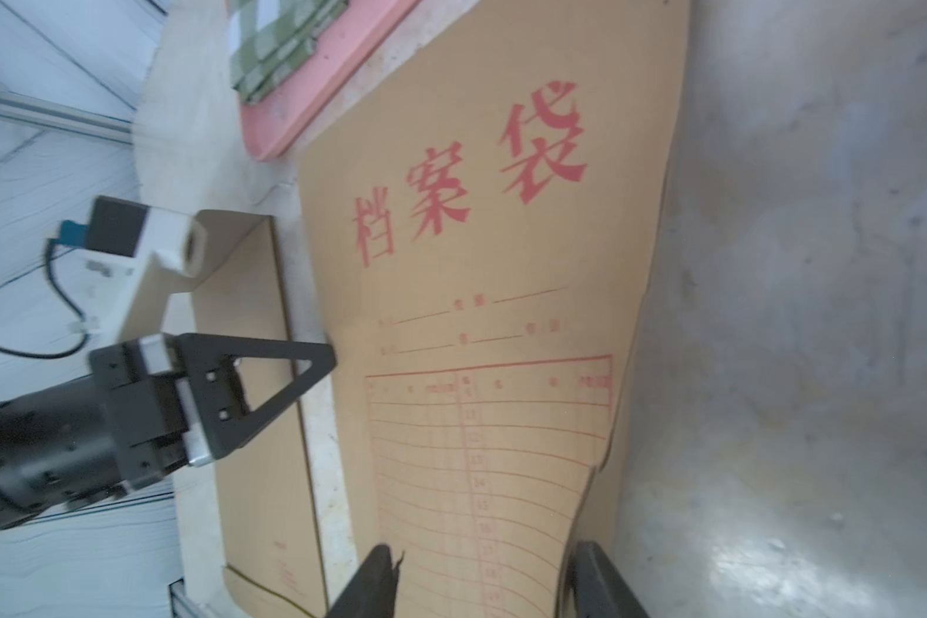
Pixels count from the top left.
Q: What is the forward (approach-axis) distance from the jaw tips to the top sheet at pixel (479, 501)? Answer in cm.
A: About 6.4 centimeters.
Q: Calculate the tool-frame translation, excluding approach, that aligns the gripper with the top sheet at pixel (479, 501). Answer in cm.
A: 0.4 centimeters left, then 5.8 centimeters down.
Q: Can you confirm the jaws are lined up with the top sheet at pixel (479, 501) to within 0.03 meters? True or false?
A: False.
